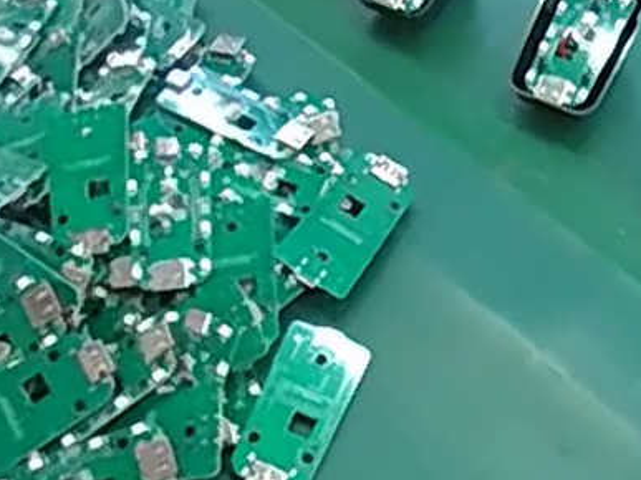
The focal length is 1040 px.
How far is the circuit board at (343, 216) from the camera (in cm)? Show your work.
Edge pixels: (343, 151), (343, 299)
Actual span ≈ 5.9 cm
Span in pixels = 299 − 151 = 148 px
Distance from the camera = focal length × actual span / span in pixels = 1040 × 5.9 / 148 = 41.5 cm
